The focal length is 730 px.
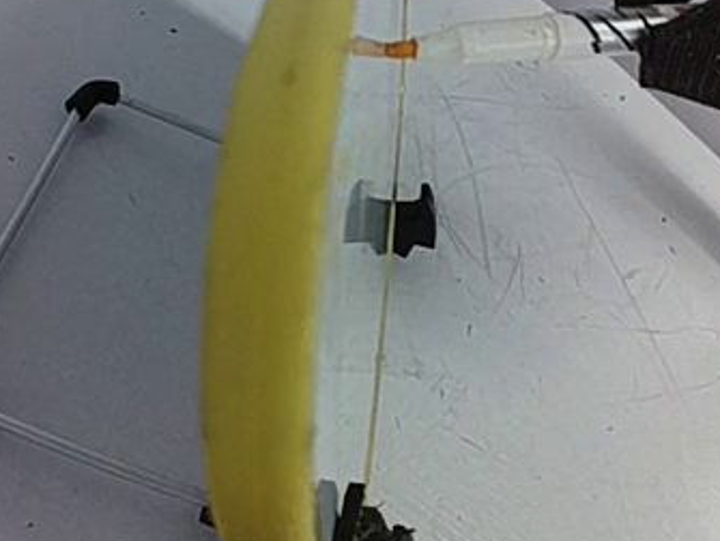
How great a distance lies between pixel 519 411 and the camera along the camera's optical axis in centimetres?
33.4

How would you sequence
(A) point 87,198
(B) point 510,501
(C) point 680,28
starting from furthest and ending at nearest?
(B) point 510,501 → (A) point 87,198 → (C) point 680,28

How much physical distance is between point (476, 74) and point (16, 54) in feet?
1.028

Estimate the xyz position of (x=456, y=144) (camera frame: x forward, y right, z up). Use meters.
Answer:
(0.429, 0.058, 0.074)

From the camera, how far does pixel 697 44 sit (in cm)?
14.3

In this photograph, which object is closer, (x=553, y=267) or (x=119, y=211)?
(x=119, y=211)

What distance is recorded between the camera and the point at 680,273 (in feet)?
1.599

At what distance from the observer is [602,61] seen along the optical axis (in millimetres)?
640

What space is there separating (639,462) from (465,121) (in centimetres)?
23.1

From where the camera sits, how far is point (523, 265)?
398mm

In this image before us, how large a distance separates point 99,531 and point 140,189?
143 millimetres

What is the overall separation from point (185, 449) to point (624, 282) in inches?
11.93

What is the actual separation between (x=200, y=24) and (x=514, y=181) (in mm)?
208

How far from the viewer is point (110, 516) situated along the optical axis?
217mm

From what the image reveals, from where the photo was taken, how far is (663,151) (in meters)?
0.592

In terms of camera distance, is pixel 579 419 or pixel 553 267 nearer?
pixel 579 419

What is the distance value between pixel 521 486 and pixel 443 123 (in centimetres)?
22.4

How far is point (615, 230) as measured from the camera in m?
0.470

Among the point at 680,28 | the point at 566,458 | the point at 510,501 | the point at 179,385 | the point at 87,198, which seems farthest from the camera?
the point at 566,458

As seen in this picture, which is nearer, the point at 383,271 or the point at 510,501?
the point at 510,501

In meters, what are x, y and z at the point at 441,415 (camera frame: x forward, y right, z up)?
(0.310, 0.035, -0.062)

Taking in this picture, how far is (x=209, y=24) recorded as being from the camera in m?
0.378

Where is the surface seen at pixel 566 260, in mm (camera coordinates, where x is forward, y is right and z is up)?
(422, 122, 4)
